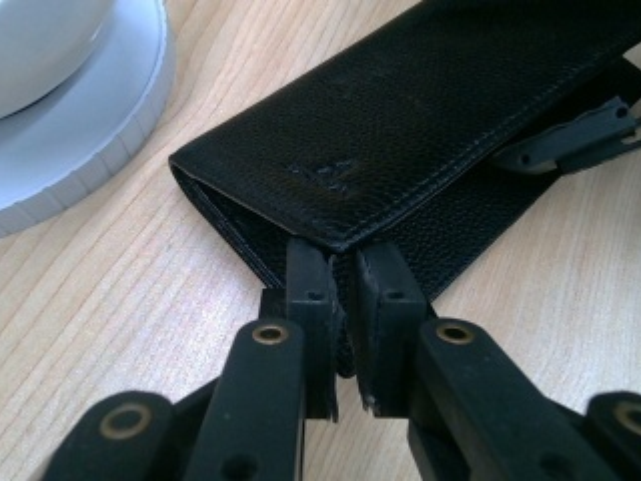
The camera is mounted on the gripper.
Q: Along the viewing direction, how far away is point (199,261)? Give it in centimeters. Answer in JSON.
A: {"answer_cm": 15.0}
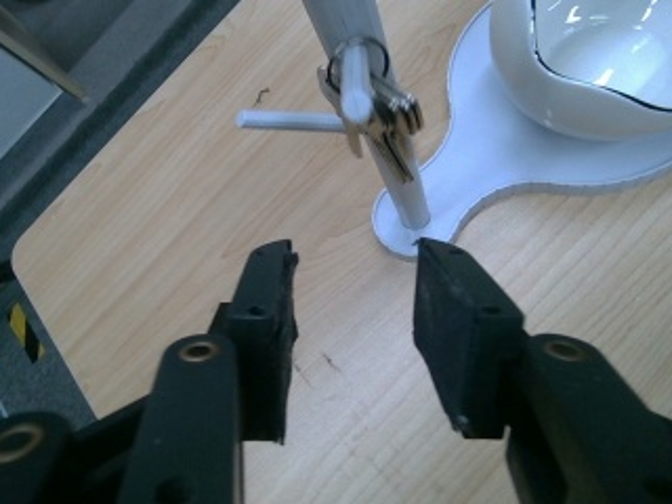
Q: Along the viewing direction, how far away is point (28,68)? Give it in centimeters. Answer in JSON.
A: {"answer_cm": 114.4}
